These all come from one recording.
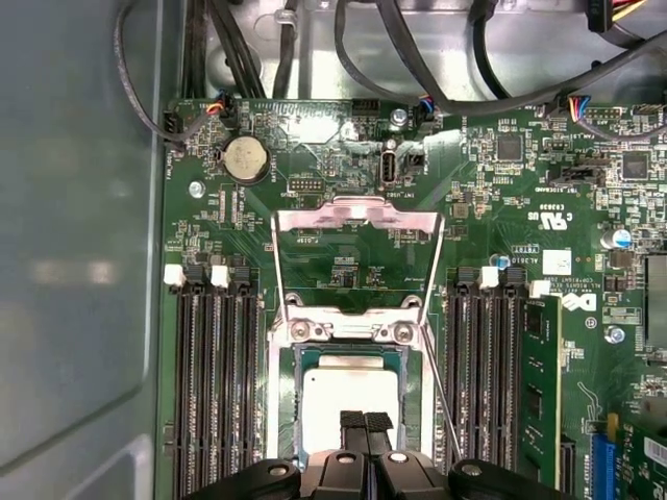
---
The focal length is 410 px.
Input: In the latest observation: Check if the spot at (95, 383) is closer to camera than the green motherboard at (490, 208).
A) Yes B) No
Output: A)
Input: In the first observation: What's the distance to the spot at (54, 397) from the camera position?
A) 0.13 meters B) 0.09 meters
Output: A)
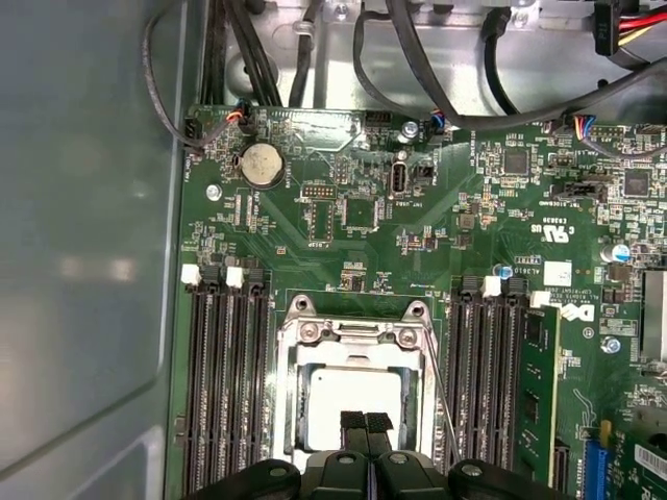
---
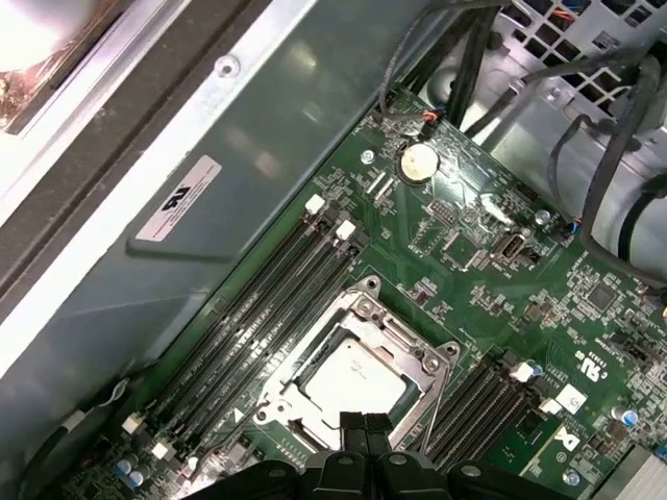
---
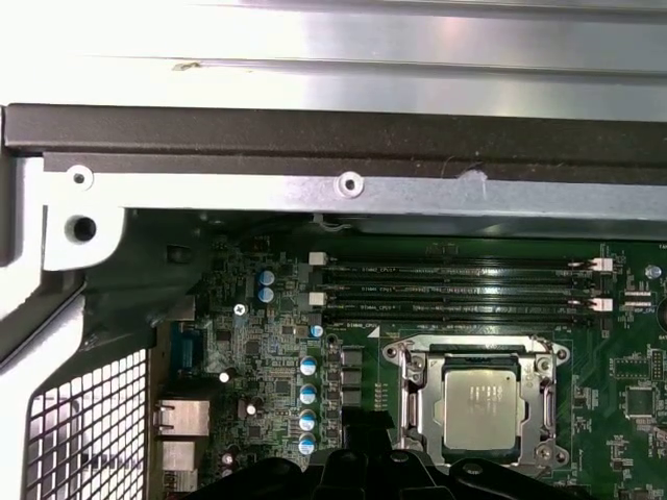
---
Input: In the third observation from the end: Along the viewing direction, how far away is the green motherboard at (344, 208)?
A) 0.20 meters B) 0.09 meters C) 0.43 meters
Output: A)
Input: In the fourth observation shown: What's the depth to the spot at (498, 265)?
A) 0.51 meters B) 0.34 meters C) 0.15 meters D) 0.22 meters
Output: D)
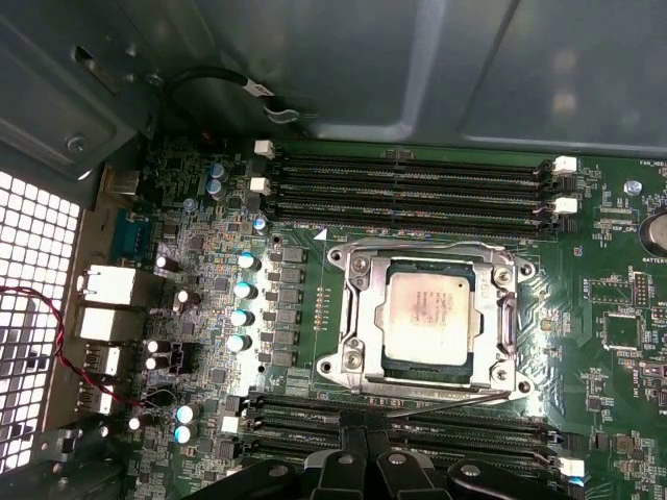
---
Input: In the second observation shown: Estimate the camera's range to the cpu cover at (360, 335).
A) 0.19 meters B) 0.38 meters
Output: A)
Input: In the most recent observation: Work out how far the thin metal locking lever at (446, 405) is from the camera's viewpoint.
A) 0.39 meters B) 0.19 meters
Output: B)
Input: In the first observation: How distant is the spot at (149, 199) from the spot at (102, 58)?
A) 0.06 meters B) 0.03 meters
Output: A)
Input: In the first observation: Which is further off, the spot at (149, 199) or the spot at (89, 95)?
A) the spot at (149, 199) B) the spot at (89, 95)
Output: A)
